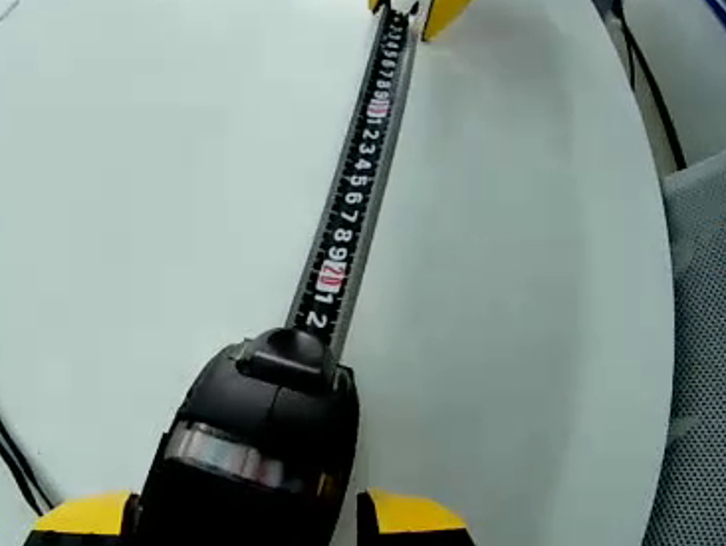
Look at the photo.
<question>depth of the case seen at (246, 483)</question>
<answer>7.1 cm</answer>
<question>What's the range from the camera to pixel (433, 336)?</question>
<answer>18.3 cm</answer>
<question>Out of pixel (425, 56) and pixel (437, 350), which is closer in?</question>
<answer>pixel (437, 350)</answer>
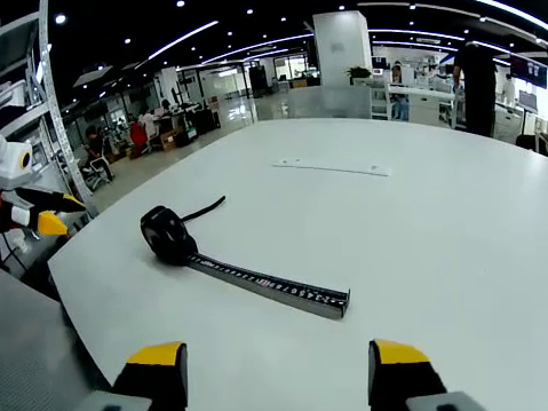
<question>depth of the blade seen at (271, 285)</question>
<answer>27.4 cm</answer>
<question>What's the range from the camera to pixel (292, 321)?</question>
<answer>23.9 cm</answer>
<question>Out of pixel (380, 44) and pixel (442, 242), which is closer in?</question>
<answer>pixel (442, 242)</answer>
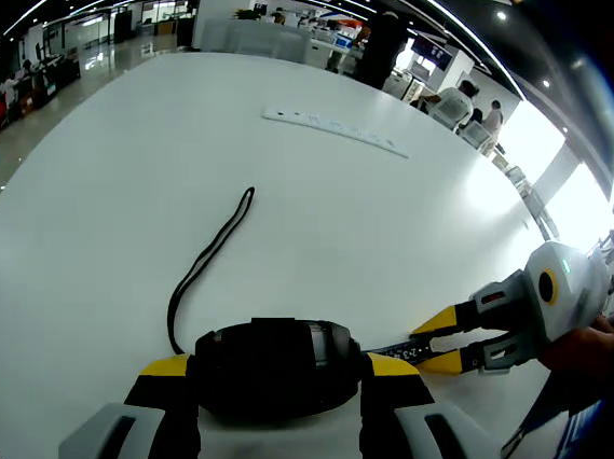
<question>depth of pixel (374, 163)</question>
<answer>34.9 cm</answer>
<question>What's the range from the camera to the black tape measure seen at (271, 365)?</question>
<answer>7.8 cm</answer>
<question>Out of pixel (351, 415) and pixel (392, 238), which is closer in?</question>
<answer>pixel (351, 415)</answer>
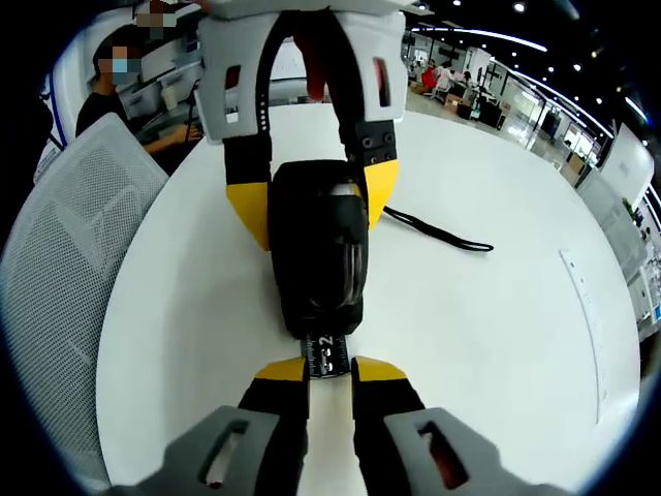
<question>depth of the blade seen at (327, 357)</question>
<answer>11.5 cm</answer>
<question>What's the range from the camera to pixel (431, 104)?</question>
<answer>304.3 cm</answer>
<question>Out of pixel (194, 210) and pixel (459, 99), which is closer in?</question>
<answer>pixel (194, 210)</answer>
